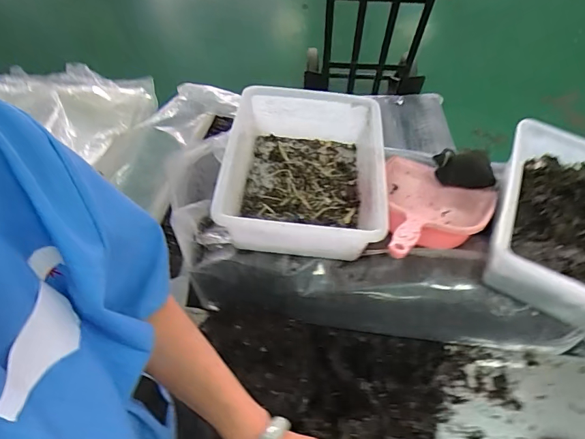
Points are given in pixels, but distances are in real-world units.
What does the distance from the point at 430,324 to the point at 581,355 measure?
0.325 meters

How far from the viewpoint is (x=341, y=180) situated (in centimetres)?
83.8

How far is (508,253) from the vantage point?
613 mm

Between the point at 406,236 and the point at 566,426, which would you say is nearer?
the point at 406,236

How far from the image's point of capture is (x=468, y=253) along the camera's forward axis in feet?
2.436

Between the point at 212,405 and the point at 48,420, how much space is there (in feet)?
0.581

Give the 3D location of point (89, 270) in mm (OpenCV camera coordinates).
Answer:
(-139, 35, 287)

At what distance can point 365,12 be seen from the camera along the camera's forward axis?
1619 millimetres

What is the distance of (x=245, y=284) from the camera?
0.752 meters

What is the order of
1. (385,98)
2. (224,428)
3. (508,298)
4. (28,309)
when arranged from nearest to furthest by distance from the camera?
(28,309) → (224,428) → (508,298) → (385,98)

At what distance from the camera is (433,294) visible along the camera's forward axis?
2.429 ft

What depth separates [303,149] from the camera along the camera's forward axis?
891 mm

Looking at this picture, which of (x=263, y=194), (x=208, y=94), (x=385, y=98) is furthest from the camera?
(x=385, y=98)

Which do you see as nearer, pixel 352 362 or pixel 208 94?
pixel 352 362

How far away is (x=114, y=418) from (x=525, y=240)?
66.8 centimetres

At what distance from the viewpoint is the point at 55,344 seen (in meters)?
0.277

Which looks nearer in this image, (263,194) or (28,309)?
(28,309)

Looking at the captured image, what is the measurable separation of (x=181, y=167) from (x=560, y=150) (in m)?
0.801

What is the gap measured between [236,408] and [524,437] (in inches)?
23.51

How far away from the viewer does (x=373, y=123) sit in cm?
86.0

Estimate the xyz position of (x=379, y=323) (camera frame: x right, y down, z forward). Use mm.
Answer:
(158, 189, 761)

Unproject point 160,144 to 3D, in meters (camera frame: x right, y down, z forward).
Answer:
(-0.366, -0.207, 1.164)

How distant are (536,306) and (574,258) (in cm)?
9.7
